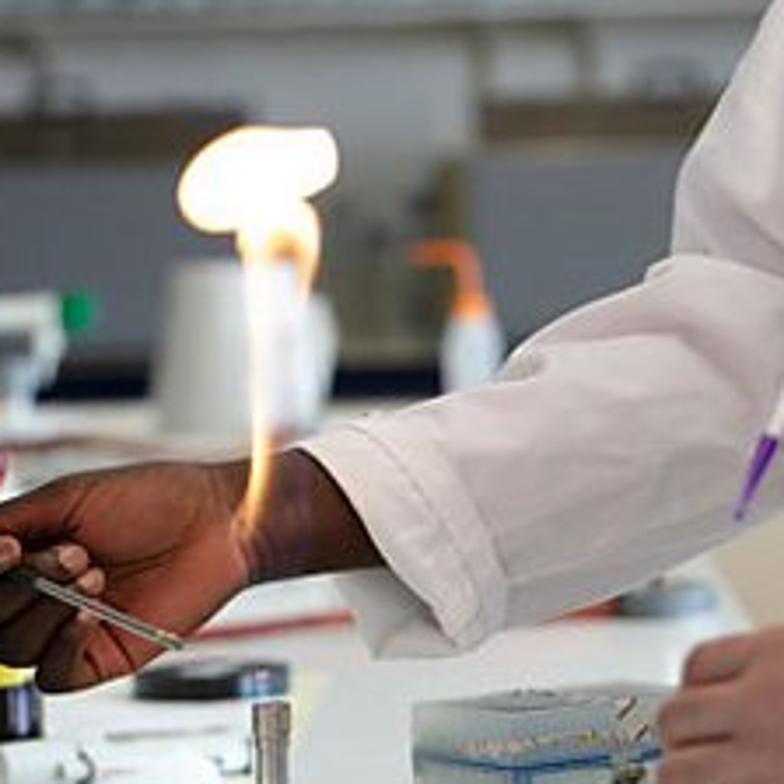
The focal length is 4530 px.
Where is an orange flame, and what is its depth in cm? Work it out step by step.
Pixel: (267, 246)
Endpoints: (250, 530), (264, 127)
Size in pixels = sqrt((264 - 250)^2 + (530 - 127)^2) = 403 px
Real size: about 16.8 cm
Depth = focal length * real size / size in pixels = 4530 * 16.8 / 403 = 188.8 cm
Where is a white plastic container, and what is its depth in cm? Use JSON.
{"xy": [512, 778], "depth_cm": 184.3}
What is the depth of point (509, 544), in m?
1.971
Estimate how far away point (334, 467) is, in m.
1.932
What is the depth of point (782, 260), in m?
2.054
